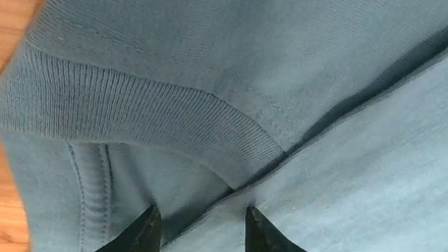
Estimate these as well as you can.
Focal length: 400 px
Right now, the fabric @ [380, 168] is 2.6 inches from the gripper tips.
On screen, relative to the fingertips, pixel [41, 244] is lower.
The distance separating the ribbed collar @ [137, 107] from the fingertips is 2.2 inches.
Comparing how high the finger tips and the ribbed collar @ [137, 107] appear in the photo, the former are lower.
